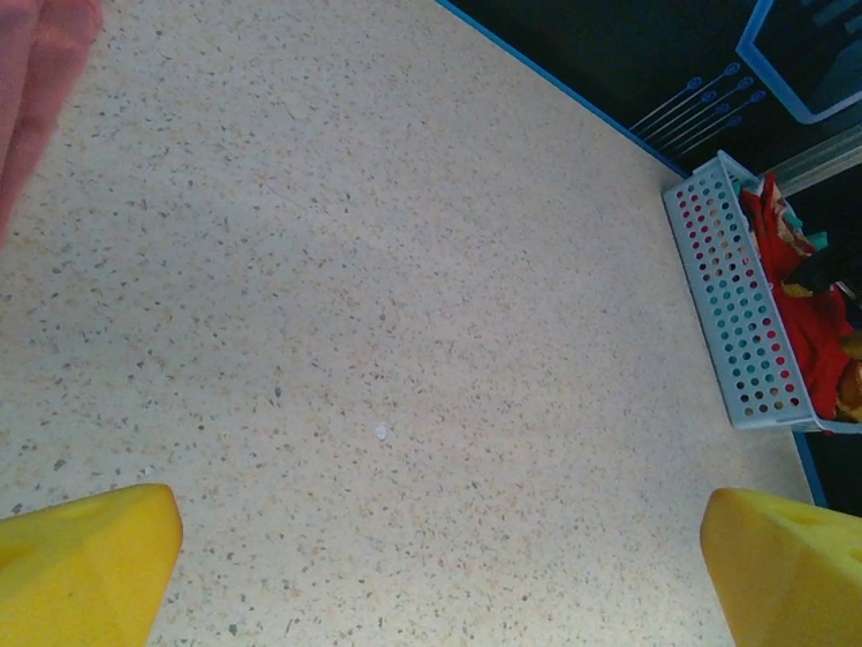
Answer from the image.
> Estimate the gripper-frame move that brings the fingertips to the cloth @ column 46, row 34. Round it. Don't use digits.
left eighteen centimetres; up eight centimetres; forward twenty centimetres
